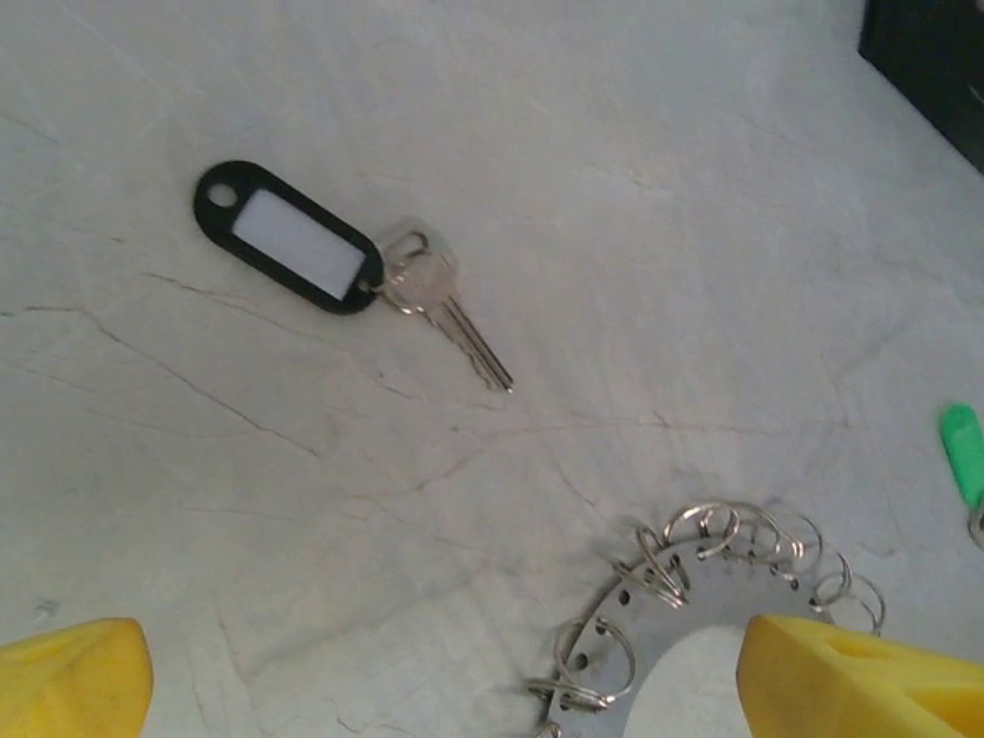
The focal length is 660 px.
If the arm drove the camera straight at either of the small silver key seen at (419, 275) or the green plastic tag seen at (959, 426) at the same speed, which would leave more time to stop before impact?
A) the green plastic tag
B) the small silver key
A)
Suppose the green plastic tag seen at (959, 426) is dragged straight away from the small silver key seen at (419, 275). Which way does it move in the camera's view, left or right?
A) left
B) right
B)
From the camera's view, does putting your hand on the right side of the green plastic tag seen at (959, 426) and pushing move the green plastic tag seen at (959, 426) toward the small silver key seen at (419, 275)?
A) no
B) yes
B)
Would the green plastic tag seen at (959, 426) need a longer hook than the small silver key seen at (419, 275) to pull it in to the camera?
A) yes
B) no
A)
